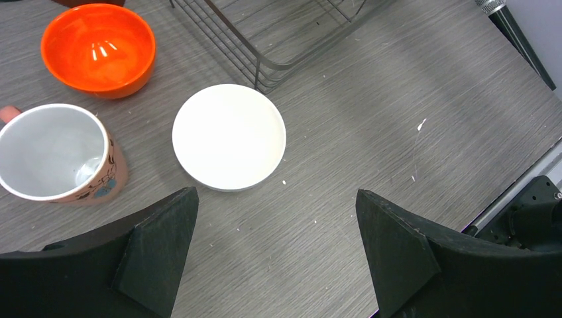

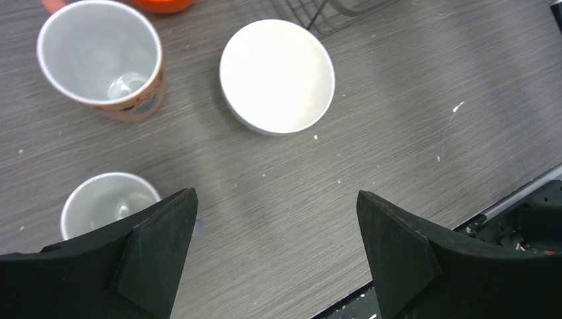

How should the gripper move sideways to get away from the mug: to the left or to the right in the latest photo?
right

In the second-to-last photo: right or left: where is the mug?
left

